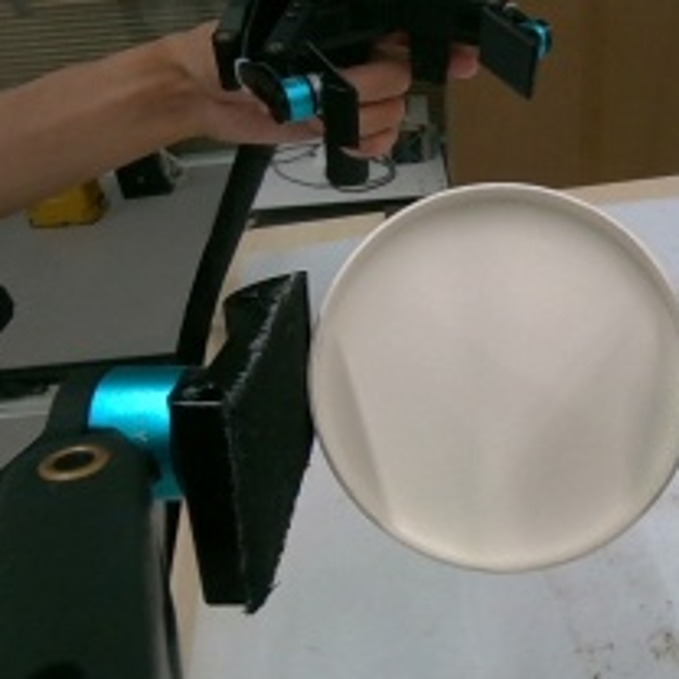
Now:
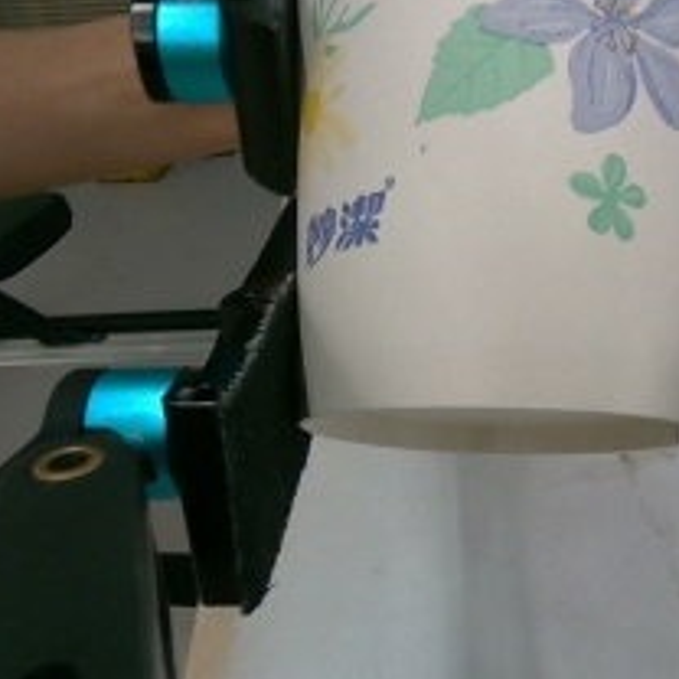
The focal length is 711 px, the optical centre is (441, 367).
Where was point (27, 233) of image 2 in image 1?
out of view
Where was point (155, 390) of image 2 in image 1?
on the gripper
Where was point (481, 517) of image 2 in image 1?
[404, 589]
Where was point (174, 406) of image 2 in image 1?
on the gripper
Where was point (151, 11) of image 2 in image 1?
moved
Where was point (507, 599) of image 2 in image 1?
[426, 665]
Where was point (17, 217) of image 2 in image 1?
out of view
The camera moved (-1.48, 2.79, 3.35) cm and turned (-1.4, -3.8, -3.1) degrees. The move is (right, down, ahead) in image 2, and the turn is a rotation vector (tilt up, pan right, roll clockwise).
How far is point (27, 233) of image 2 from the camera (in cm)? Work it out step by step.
Match in image 1: out of view, so can't triangulate
Estimated depth ≈ 40.1 cm
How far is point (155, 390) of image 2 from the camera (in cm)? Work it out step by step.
Match in image 1: it moves with the camera, so can't triangulate
Estimated depth ≈ 8.4 cm
